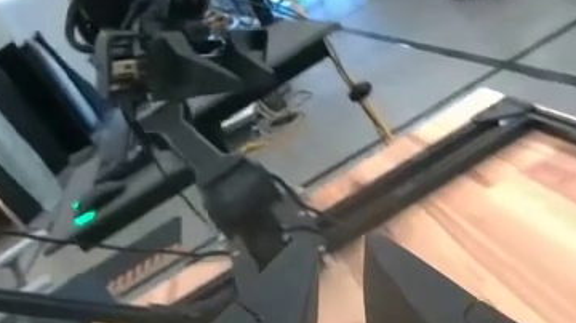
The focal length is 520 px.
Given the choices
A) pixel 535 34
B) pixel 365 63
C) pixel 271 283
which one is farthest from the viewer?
pixel 365 63

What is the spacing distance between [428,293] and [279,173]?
3.158 m

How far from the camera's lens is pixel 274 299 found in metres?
0.074

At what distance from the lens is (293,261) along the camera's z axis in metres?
0.088

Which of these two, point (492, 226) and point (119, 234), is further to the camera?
point (119, 234)

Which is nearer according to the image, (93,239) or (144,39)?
(144,39)

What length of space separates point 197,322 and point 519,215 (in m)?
0.397

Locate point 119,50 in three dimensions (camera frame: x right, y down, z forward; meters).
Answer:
(-0.137, -0.090, 0.422)

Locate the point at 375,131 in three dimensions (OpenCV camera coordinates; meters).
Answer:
(0.508, -0.171, 3.023)

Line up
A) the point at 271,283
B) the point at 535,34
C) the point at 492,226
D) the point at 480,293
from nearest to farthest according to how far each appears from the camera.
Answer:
the point at 271,283, the point at 480,293, the point at 492,226, the point at 535,34

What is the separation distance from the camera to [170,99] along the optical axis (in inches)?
17.91

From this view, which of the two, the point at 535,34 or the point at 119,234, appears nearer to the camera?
the point at 119,234

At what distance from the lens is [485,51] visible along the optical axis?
3236 millimetres

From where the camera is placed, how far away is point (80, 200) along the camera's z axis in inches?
43.60

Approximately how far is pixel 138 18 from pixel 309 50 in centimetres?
67.3

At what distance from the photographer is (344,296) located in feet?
1.861

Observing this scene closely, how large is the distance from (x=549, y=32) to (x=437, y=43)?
902 mm

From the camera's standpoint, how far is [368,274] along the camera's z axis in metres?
0.097

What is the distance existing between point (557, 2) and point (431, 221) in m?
3.311

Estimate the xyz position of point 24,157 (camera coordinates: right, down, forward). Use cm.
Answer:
(-248.8, -3.6, 490.5)

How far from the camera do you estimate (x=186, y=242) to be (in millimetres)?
3056

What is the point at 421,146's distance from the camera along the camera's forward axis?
0.750 m

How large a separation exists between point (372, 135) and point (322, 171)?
0.374 meters
